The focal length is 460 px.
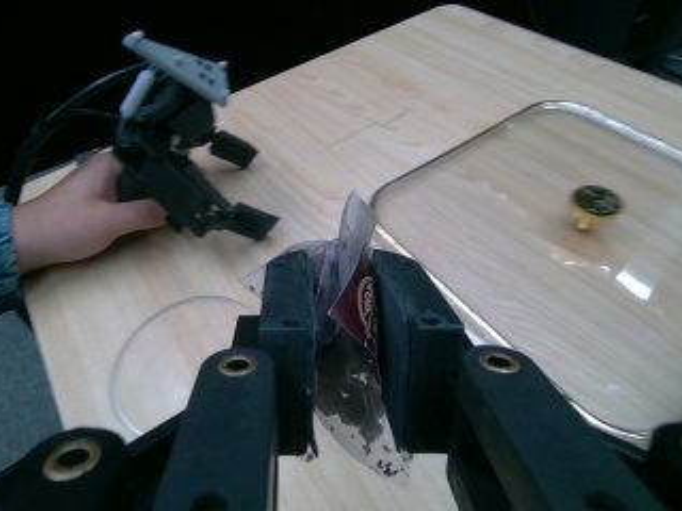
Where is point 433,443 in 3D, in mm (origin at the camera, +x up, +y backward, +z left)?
(-32, -80, -16)

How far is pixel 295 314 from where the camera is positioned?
7.6cm

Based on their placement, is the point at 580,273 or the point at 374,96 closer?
the point at 580,273

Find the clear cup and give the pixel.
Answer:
(169,352)

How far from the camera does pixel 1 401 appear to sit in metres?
0.982

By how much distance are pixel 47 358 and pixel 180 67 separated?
21.7 cm

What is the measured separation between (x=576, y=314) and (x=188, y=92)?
0.961ft

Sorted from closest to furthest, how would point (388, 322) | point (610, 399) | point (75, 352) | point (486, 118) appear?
point (388, 322)
point (610, 399)
point (75, 352)
point (486, 118)

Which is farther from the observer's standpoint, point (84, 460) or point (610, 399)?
point (610, 399)

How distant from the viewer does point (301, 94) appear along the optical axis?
0.505 m

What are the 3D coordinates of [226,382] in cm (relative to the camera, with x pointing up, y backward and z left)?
(-1.7, -6.2, 1.6)

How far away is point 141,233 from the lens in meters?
0.377

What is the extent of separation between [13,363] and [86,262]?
3.066ft

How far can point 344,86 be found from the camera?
20.10 inches

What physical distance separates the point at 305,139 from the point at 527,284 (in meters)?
0.243

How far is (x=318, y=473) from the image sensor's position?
0.252m

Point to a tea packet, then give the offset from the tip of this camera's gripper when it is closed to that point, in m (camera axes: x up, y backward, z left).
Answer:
[350,320], offset (-0.006, 0.021, -0.003)

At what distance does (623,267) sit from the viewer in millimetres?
335

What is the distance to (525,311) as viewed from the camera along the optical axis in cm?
31.4
